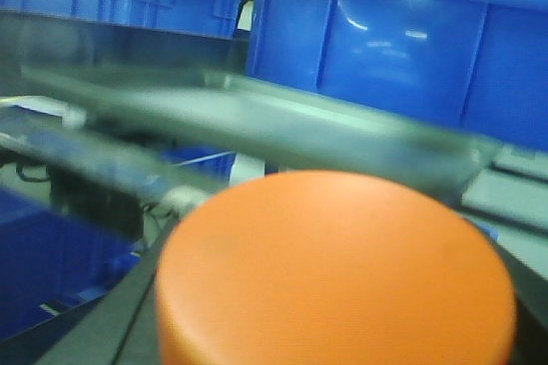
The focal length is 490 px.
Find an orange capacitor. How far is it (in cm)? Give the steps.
Position in the image: (334, 273)
Endpoints: (156, 274), (509, 274)
Size in pixels = 509 - 156 = 353 px
Real size ≈ 5.4 cm
Depth = focal length * real size / size in pixels = 490 * 5.4 / 353 = 7.5 cm
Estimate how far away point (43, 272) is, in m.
0.747
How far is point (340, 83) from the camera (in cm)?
65.1
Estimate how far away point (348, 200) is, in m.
0.086
